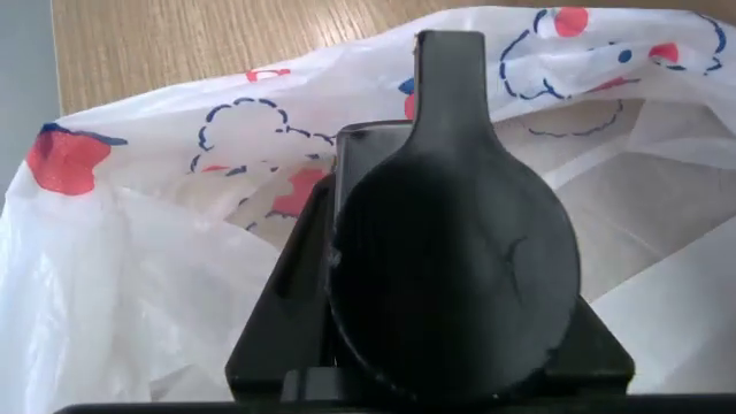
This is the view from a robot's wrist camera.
Which is closer to where the photo was taken from, the spot at (144, 334) or the spot at (192, 243)?
[1] the spot at (192, 243)
[2] the spot at (144, 334)
2
I want to know how far the spot at (608, 208) is from the camera.
[1] 19.0 cm
[2] 67.4 cm
[3] 44.2 cm
[4] 28.9 cm
1
Distance of the spot at (219, 234) from the lens?
[1] 14.1 cm
[2] 8.5 cm
1
Give me the range from the camera to the spot at (378, 54).
[1] 14.6 cm
[2] 8.2 cm
1
Say whether the spot at (225, 285) sits closer to the lens than the spot at (94, 193) does.
[1] Yes
[2] No
2
